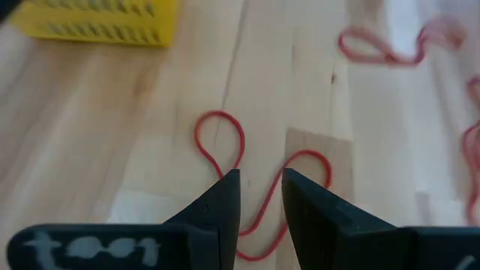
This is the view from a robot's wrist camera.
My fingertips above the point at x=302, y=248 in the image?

yes

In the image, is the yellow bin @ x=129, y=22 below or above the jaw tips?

above

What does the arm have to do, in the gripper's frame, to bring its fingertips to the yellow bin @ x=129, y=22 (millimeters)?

left: 74, then up: 70, then forward: 55

